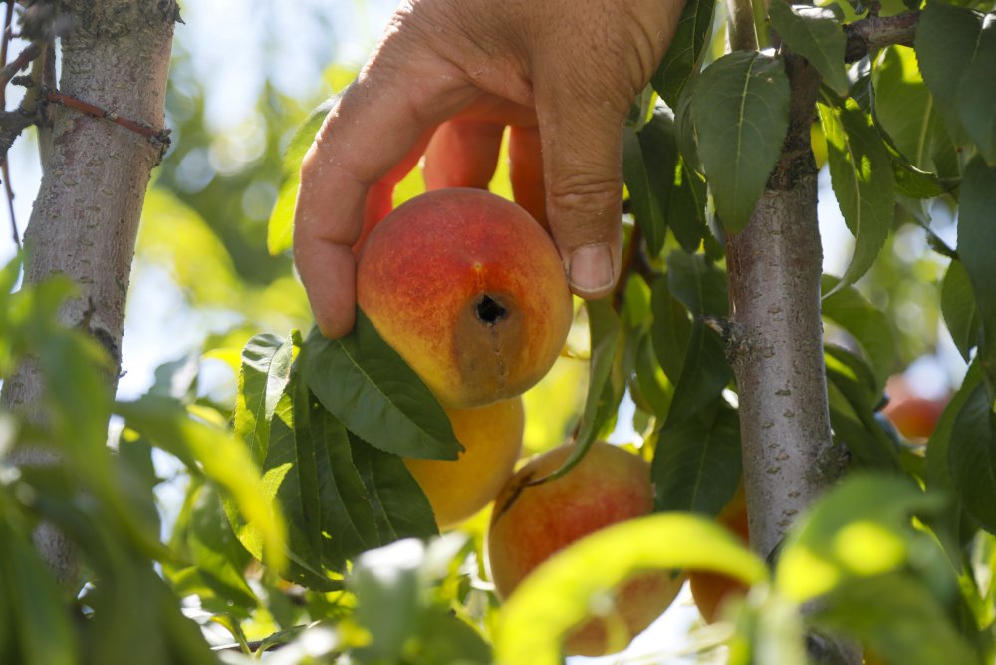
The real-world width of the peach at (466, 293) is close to 2.6 in.
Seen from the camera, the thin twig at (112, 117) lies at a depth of 21.5 in.
